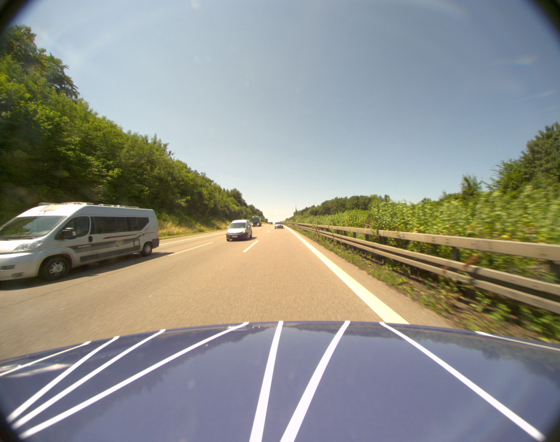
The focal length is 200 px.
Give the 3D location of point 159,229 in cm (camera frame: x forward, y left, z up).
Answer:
(1104, 683, -34)

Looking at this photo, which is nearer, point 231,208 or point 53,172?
point 53,172

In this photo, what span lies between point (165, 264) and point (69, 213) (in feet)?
11.8

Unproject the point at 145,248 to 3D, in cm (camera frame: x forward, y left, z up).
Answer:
(976, 676, -128)

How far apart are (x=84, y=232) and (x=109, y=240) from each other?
78cm

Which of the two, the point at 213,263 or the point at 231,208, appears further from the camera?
the point at 231,208

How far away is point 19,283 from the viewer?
6.23 meters

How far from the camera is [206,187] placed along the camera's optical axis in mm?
57894

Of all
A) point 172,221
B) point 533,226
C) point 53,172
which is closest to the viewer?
point 533,226

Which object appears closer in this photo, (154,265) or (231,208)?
(154,265)

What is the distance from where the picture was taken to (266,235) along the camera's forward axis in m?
23.0

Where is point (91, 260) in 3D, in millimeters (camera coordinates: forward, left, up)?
(6968, 6717, -1306)

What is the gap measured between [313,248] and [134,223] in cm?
919

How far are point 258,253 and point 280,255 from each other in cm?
154

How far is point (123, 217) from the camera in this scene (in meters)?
8.63

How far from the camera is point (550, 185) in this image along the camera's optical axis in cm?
1825

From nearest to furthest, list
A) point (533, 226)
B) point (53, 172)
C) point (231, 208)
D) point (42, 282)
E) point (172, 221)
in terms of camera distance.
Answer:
point (533, 226)
point (42, 282)
point (53, 172)
point (172, 221)
point (231, 208)

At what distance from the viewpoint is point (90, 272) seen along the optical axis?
289 inches

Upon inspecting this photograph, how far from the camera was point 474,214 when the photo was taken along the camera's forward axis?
18.3 feet

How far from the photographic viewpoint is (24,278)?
5381 mm

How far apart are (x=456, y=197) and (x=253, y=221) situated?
53.2 meters

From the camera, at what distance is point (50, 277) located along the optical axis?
581 centimetres

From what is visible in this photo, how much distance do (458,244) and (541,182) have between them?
27102 millimetres
